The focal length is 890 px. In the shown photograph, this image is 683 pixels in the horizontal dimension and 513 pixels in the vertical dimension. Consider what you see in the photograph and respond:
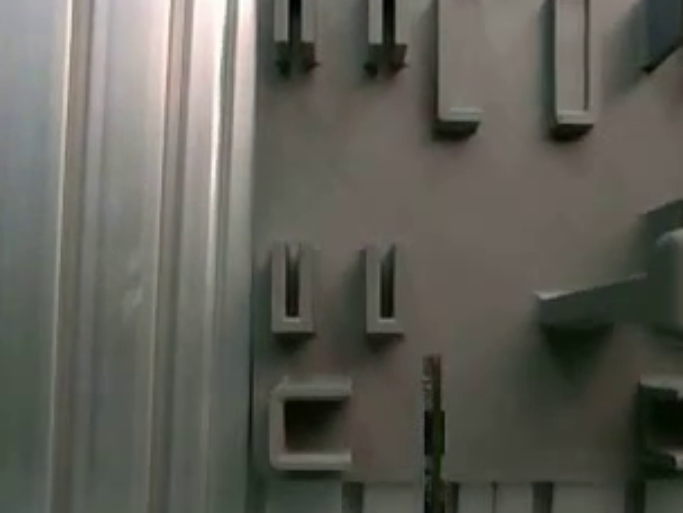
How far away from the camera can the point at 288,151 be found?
0.367 metres

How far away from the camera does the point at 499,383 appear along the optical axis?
35.8 cm

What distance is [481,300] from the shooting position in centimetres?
36.1

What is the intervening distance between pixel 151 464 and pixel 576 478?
0.569ft

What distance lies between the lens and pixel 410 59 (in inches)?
14.60

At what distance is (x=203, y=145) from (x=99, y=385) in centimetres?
10.6

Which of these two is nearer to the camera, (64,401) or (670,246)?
(670,246)

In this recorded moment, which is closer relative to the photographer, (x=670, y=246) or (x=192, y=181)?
(x=670, y=246)

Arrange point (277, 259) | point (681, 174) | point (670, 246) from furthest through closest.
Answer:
point (681, 174)
point (277, 259)
point (670, 246)

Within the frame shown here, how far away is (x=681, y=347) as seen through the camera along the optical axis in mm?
360

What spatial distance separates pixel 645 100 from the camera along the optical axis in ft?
1.218

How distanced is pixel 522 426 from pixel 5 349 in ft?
0.695

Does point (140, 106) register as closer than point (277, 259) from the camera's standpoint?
No

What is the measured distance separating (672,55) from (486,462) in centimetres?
17.7

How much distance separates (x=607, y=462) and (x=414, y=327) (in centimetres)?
9.7

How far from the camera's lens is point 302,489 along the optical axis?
1.173 ft

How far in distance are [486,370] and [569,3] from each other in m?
0.150

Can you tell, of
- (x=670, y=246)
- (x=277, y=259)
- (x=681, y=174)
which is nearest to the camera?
(x=670, y=246)

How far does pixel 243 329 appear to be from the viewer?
1.194ft

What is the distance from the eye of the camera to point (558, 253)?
363 millimetres

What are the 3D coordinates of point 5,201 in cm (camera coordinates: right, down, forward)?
(-13.5, -2.1, 36.9)

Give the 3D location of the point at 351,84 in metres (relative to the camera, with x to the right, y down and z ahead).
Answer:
(0.004, -0.068, 0.370)

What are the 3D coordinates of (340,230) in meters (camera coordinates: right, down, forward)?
(0.000, -0.010, 0.363)
